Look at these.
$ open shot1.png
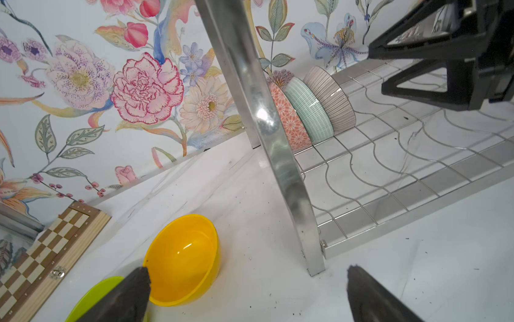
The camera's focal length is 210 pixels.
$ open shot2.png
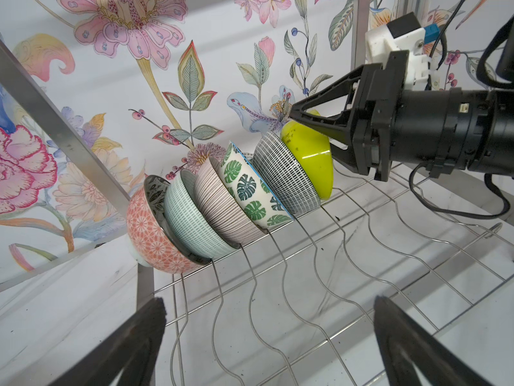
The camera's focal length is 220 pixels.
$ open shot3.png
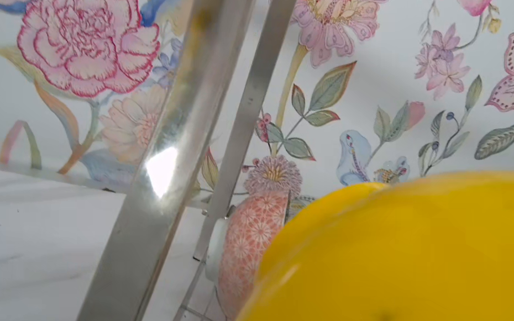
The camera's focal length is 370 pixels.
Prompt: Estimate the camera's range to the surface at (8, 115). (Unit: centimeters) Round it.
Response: Around 44 centimeters

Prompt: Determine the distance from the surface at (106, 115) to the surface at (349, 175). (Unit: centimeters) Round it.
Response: Around 37 centimeters

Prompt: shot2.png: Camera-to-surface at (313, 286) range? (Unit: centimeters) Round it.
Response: Around 25 centimeters

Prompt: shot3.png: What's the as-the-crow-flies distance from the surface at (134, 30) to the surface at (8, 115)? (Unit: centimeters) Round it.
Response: Around 19 centimeters

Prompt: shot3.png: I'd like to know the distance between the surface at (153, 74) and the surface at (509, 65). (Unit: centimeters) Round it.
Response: Around 51 centimeters

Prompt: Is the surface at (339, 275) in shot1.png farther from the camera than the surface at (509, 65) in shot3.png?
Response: Nope

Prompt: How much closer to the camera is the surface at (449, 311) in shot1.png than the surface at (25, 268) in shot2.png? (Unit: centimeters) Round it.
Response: 22 centimeters

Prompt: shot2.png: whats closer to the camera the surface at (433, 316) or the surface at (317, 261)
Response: The surface at (433, 316)

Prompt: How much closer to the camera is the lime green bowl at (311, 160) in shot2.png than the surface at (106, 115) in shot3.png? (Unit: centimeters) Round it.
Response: 23 centimeters

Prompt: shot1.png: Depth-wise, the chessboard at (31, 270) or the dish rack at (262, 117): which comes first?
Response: The dish rack

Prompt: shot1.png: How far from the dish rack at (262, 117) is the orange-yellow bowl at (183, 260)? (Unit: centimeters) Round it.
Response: Around 26 centimeters

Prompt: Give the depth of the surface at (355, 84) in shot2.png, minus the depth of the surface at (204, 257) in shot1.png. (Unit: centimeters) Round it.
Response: -12 centimeters

